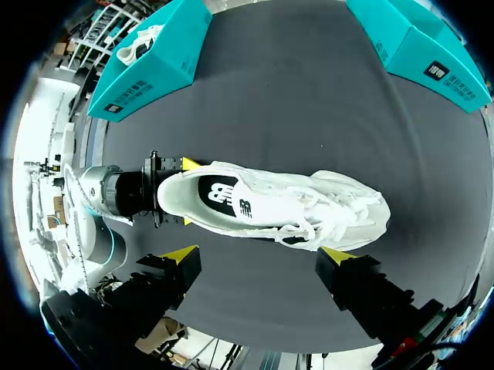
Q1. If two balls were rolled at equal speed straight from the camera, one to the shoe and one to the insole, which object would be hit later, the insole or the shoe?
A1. The insole.

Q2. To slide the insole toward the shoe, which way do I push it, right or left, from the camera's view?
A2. Right.

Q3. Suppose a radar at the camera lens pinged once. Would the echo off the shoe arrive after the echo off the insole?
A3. No.

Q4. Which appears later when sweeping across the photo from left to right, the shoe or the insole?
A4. The shoe.

